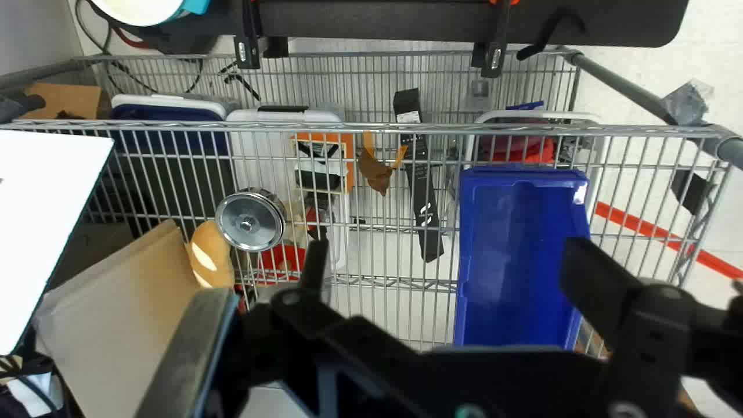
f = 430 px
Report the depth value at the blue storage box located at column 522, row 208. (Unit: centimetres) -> about 54.0 centimetres
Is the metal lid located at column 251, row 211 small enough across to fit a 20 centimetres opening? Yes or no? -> yes
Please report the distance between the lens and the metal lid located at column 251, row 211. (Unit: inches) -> about 23.5 inches
